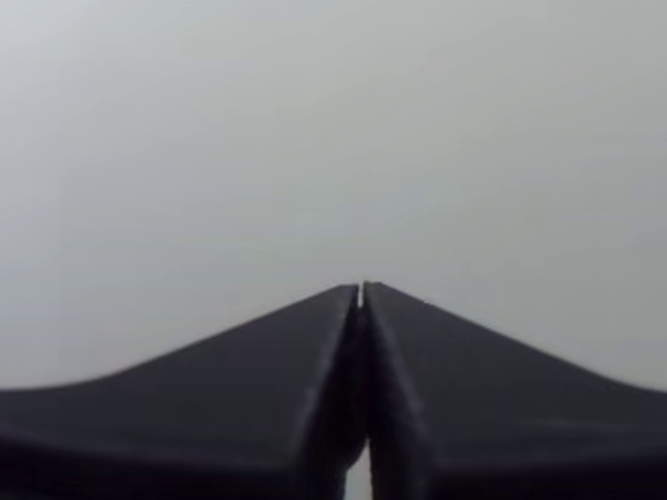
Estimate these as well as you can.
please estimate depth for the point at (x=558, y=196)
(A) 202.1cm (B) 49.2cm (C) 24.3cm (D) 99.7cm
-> B
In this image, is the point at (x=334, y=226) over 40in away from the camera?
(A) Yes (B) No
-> B
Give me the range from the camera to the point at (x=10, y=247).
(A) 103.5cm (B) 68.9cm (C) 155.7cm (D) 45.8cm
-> D
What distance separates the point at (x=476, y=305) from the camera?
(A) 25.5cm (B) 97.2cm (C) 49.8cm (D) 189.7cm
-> C
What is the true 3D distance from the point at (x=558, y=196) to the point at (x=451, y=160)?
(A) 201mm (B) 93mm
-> B
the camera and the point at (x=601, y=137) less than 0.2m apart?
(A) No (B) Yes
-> A
